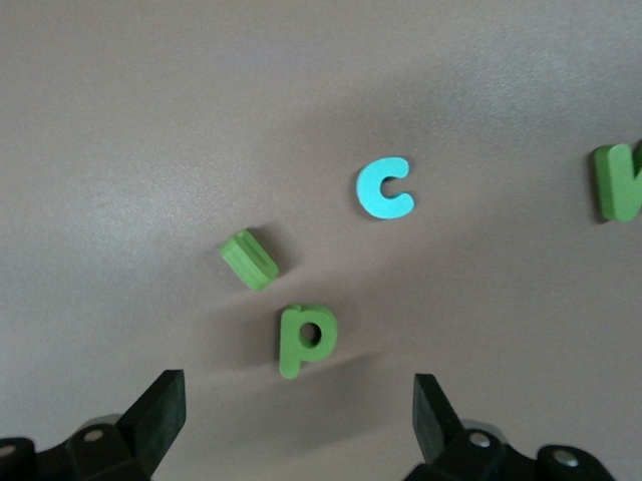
I want to know how far the point at (x=78, y=135) is from the camera. In meters, please. Roughly is fine.

0.16 m.

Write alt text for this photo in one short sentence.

A robot gripper's two black fingers face a few colourful foam-like shapes scattered on a plain pale surface.

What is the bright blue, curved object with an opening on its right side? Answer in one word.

Letter

Guess how far the green block at (x=250, y=261) is from the lens. In meters, please. Roughly is fine.

0.15 m.

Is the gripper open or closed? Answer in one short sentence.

The gripper is open.

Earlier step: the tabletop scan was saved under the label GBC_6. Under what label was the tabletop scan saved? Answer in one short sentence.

The tabletop scan was saved under the label GBC_6.

